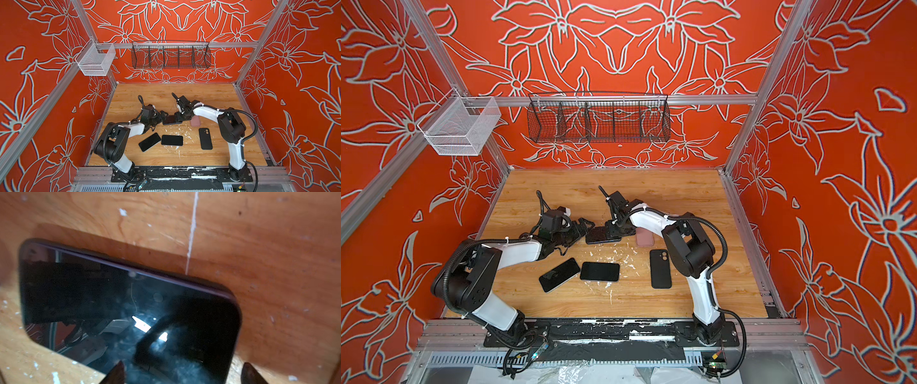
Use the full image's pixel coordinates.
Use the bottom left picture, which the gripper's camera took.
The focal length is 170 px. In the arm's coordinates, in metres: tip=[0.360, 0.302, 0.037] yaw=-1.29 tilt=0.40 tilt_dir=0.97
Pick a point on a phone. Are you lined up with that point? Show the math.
Phone: pixel (130, 312)
Where the gripper would land: (184, 364)
Gap right in the picture ≈ -0.034 m
Gap up in the picture ≈ 0.027 m
Picture right, in the arm's axes = (cos(yaw), sin(yaw)) = (cos(-1.29), sin(-1.29)) = (0.277, -0.961)
Picture up, in the arm's axes = (-sin(yaw), cos(yaw)) = (0.961, 0.277)
Move = gap right × picture right + gap up × picture up = -0.034 × (0.277, -0.961) + 0.027 × (0.961, 0.277) = (0.017, 0.040) m
New position = tip + move = (0.360, 0.302) + (0.017, 0.040) = (0.377, 0.342) m
Distance to move = √(0.017² + 0.040²) = 0.043 m
Lined up (within 0.02 m)? 0.043 ≥ 0.02, so no
